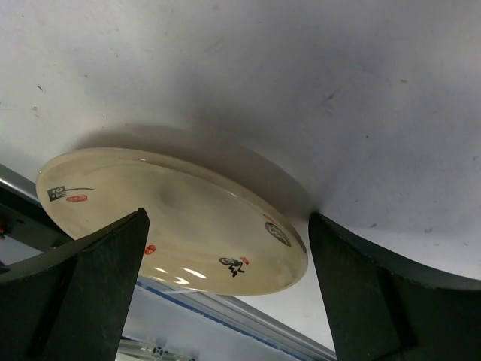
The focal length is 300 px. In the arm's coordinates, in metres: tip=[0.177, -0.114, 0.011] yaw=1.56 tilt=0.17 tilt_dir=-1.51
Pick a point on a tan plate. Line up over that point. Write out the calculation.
Tan plate: pixel (218, 240)
Where the gripper would land: (229, 211)
Offset right in the image ≈ -0.009 m
Offset up in the image ≈ -0.039 m
Image right, in the arm's axes = (cos(yaw), sin(yaw)) = (cos(1.56), sin(1.56)) = (0.011, 1.000)
Image up, in the arm's axes = (-sin(yaw), cos(yaw)) = (-1.000, 0.011)
Move = offset right * image right + offset up * image up = -0.009 * (0.011, 1.000) + (-0.039) * (-1.000, 0.011) = (0.039, -0.009) m
New position = tip + move = (0.177, -0.114) + (0.039, -0.009) = (0.216, -0.123) m
Length of the move = sqrt(0.039^2 + (-0.009)^2) = 0.040 m
Lined up before moving (within 0.02 m)? 0.040 >= 0.02, so no
